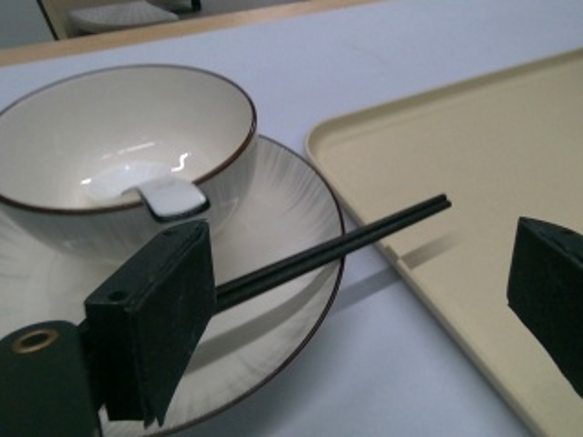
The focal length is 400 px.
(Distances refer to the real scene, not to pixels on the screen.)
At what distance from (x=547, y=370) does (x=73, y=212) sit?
0.205 metres

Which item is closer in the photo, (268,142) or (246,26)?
(268,142)

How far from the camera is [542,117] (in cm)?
30.7

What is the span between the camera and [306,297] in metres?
0.185

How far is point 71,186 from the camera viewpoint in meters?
0.201

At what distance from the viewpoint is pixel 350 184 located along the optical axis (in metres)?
0.255

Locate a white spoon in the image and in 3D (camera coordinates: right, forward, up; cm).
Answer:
(166,195), at (-3.9, 12.8, 0.7)

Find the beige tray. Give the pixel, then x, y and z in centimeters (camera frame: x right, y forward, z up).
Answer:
(525,137), at (18.0, 28.9, 6.2)

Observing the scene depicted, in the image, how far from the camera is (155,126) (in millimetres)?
228

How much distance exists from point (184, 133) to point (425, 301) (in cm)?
16.0

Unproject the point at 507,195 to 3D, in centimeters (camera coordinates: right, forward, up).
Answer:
(14.0, 24.6, 1.5)

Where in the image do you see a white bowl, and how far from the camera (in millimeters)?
(117, 155), 222 millimeters

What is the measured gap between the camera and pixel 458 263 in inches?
8.30

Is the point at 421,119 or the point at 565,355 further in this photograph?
the point at 421,119

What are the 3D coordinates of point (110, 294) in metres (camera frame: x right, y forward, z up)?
(-0.030, 0.068, -0.013)

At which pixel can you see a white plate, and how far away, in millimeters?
(290, 199), 230 millimeters

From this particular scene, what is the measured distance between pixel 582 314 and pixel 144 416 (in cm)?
8.1

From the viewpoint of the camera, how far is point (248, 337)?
18.1cm

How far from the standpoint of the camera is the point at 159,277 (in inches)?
2.90

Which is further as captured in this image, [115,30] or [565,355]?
[115,30]

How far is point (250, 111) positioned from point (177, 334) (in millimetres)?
132
